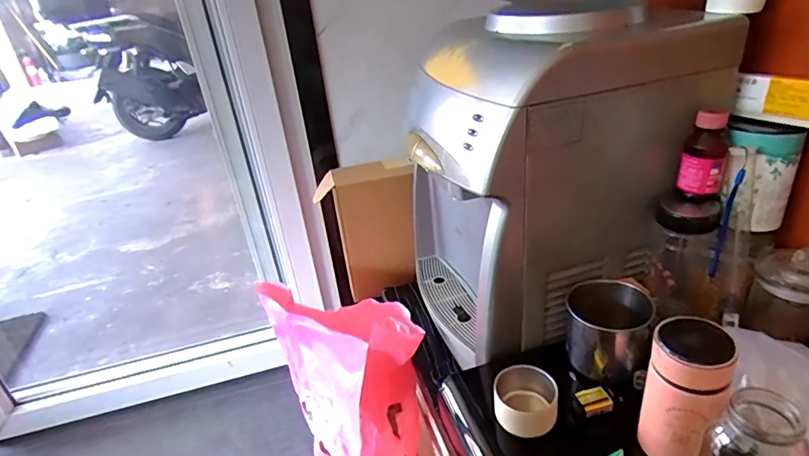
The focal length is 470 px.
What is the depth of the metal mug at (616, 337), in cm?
56.1
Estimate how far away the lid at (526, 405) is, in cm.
51.8
